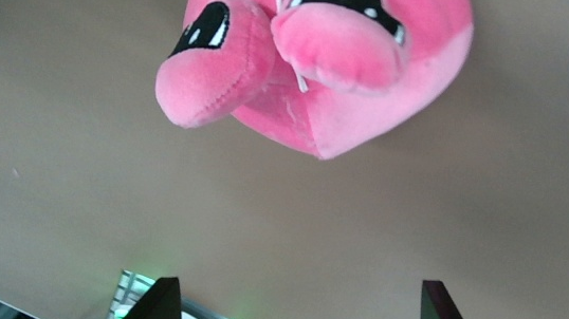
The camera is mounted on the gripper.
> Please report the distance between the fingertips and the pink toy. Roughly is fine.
0.10 metres
